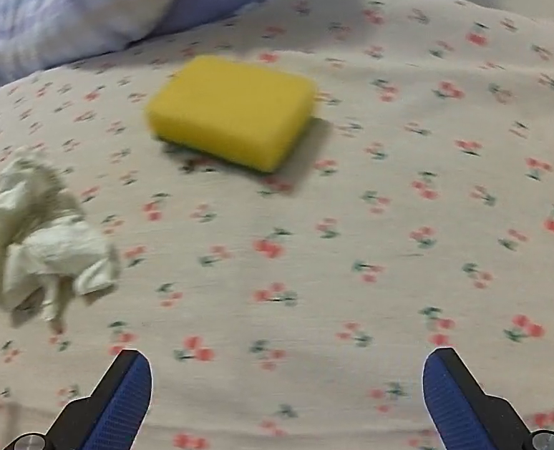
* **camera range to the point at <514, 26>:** 11 inches
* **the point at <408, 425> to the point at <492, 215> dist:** 5 inches
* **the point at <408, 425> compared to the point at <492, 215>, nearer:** the point at <408, 425>
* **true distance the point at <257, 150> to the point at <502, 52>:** 8 inches
